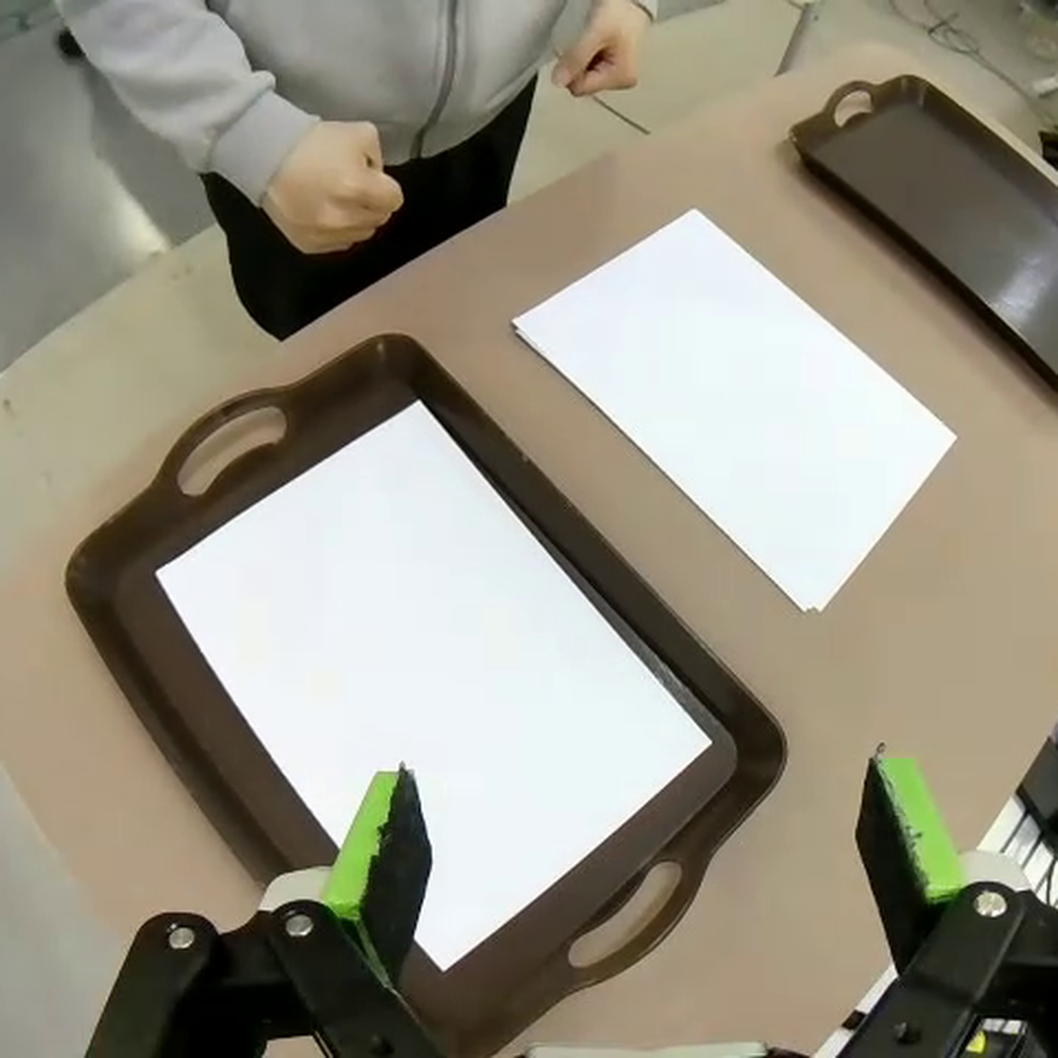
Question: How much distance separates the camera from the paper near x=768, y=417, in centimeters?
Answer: approximately 58.2 centimeters

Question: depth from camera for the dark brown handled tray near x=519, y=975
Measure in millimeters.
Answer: approximately 402 millimeters

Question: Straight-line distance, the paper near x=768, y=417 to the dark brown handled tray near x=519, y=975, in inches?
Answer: approximately 16.4 inches

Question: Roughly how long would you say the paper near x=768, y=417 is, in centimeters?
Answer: approximately 29.5 centimeters

